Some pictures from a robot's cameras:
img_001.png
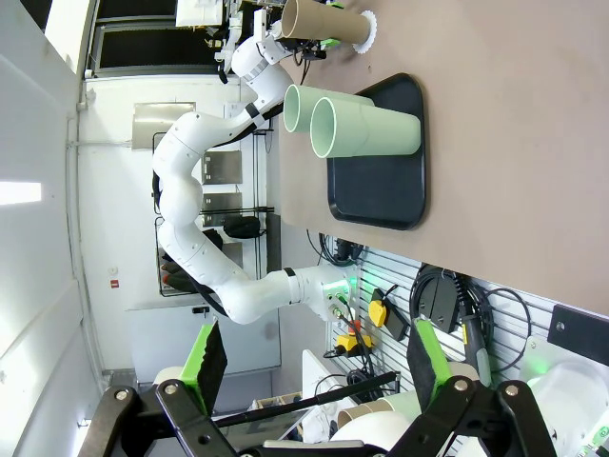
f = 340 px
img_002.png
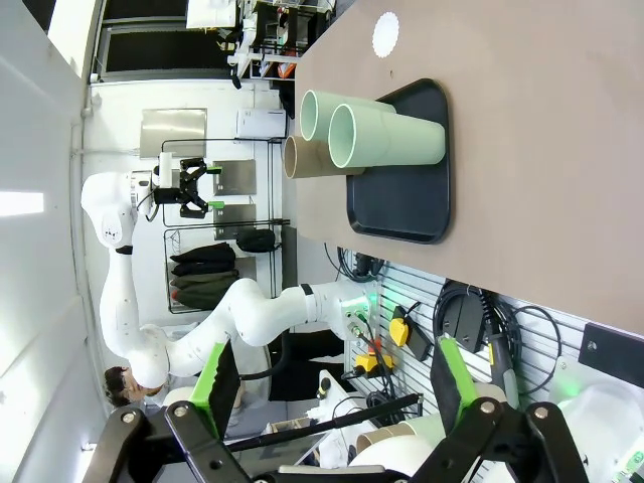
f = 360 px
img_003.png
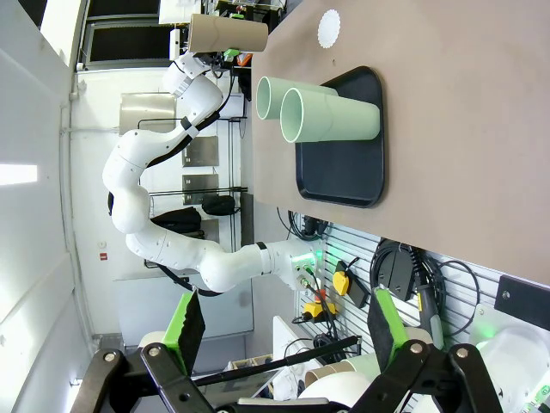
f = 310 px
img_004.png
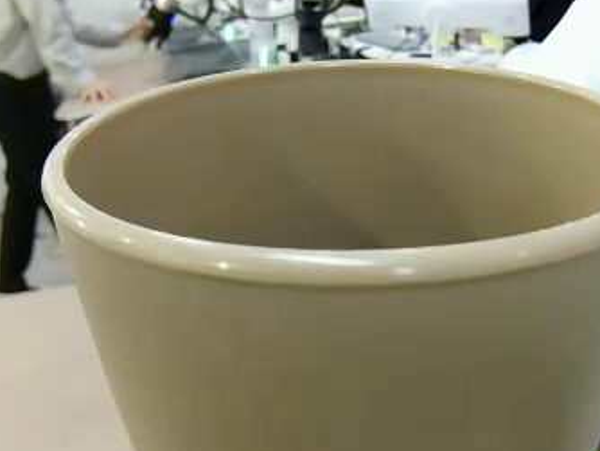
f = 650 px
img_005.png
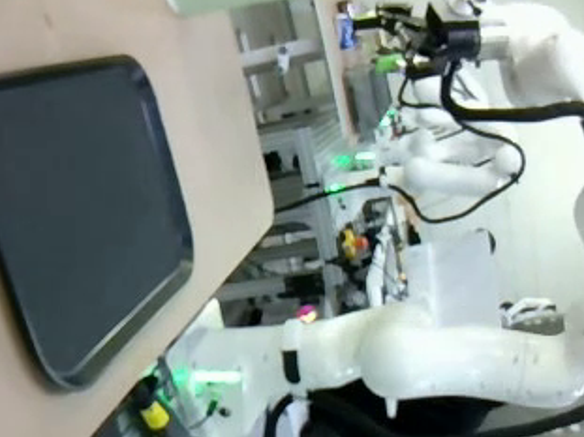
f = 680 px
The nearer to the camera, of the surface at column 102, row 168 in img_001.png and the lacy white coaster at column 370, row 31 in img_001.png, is the lacy white coaster at column 370, row 31 in img_001.png.
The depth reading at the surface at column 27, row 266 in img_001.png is 244.0cm.
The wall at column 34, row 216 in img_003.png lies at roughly 270.4cm from the camera.
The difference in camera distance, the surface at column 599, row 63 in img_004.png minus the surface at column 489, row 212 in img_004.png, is 45.5cm.
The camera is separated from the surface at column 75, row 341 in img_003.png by 346.1cm.
